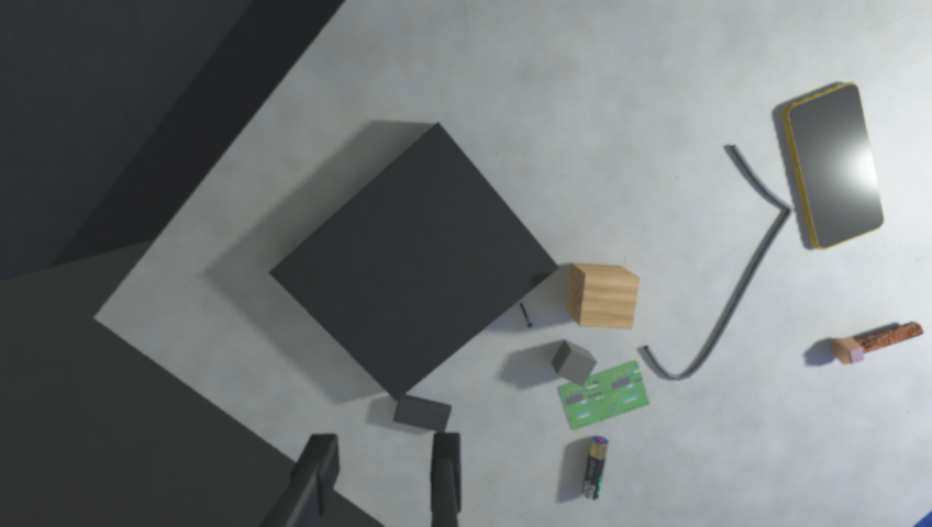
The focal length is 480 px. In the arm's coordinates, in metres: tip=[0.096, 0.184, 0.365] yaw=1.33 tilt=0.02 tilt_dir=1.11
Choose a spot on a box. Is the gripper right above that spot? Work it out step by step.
Box: pixel (415, 264)
Where the gripper would land: (425, 258)
Gap right in the picture ≈ -0.008 m
Gap up in the picture ≈ -0.005 m
Picture right, in the arm's axes = (cos(yaw), sin(yaw)) = (cos(1.33), sin(1.33)) = (0.238, 0.971)
Picture up, in the arm's axes = (-sin(yaw), cos(yaw)) = (-0.971, 0.238)
Move = gap right × picture right + gap up × picture up = -0.008 × (0.238, 0.971) + (-0.005) × (-0.971, 0.238) = (0.003, -0.009) m
New position = tip + move = (0.096, 0.184) + (0.003, -0.009) = (0.099, 0.175) m
Distance to move = √(0.003² + (-0.009)²) = 0.009 m
Lined up (within 0.02 m)? 0.009 < 0.02, so yes
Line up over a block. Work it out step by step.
Block: pixel (422, 413)
Where the gripper would land: (425, 258)
Gap right in the picture ≈ -0.006 m
Gap up in the picture ≈ -0.162 m
Picture right, in the arm's axes = (cos(yaw), sin(yaw)) = (cos(1.33), sin(1.33)) = (0.238, 0.971)
Picture up, in the arm's axes = (-sin(yaw), cos(yaw)) = (-0.971, 0.238)
Move = gap right × picture right + gap up × picture up = -0.006 × (0.238, 0.971) + (-0.162) × (-0.971, 0.238) = (0.156, -0.044) m
New position = tip + move = (0.096, 0.184) + (0.156, -0.044) = (0.252, 0.140) m
Distance to move = √(0.156² + (-0.044)²) = 0.162 m
Lined up already (within 0.02 m)? 0.162 ≥ 0.02, so no
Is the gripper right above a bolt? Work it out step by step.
Bolt: pixel (525, 315)
Where the gripper would land: (425, 258)
Gap right in the picture ≈ 0.098 m
Gap up in the picture ≈ -0.063 m
Picture right, in the arm's axes = (cos(yaw), sin(yaw)) = (cos(1.33), sin(1.33)) = (0.238, 0.971)
Picture up, in the arm's axes = (-sin(yaw), cos(yaw)) = (-0.971, 0.238)
Move = gap right × picture right + gap up × picture up = 0.098 × (0.238, 0.971) + (-0.063) × (-0.971, 0.238) = (0.084, 0.080) m
New position = tip + move = (0.096, 0.184) + (0.084, 0.080) = (0.180, 0.264) m
Distance to move = √(0.084² + 0.080²) = 0.116 m
Lined up (within 0.02 m)? 0.116 ≥ 0.02, so no
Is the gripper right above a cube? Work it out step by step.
Cube: pixel (602, 295)
Where the gripper would land: (425, 258)
Gap right in the picture ≈ 0.158 m
Gap up in the picture ≈ -0.031 m
Picture right, in the arm's axes = (cos(yaw), sin(yaw)) = (cos(1.33), sin(1.33)) = (0.238, 0.971)
Picture up, in the arm's axes = (-sin(yaw), cos(yaw)) = (-0.971, 0.238)
Move = gap right × picture right + gap up × picture up = 0.158 × (0.238, 0.971) + (-0.031) × (-0.971, 0.238) = (0.068, 0.146) m
New position = tip + move = (0.096, 0.184) + (0.068, 0.146) = (0.164, 0.330) m
Distance to move = √(0.068² + 0.146²) = 0.161 m
Lined up (within 0.02 m)? 0.161 ≥ 0.02, so no
